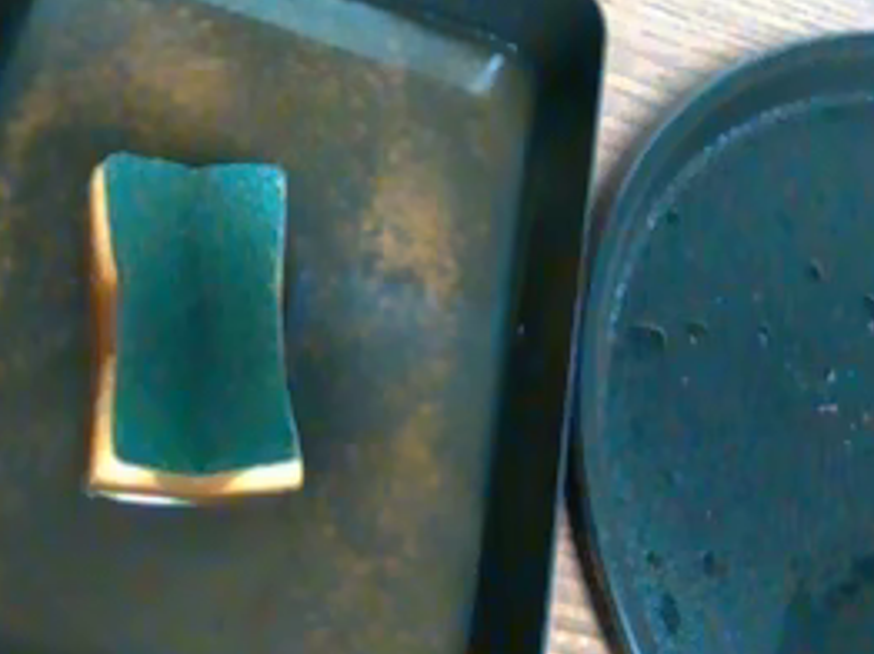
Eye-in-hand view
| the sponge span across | 4.8 cm |
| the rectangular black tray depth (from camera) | 28.5 cm |
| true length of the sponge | 9.1 cm |
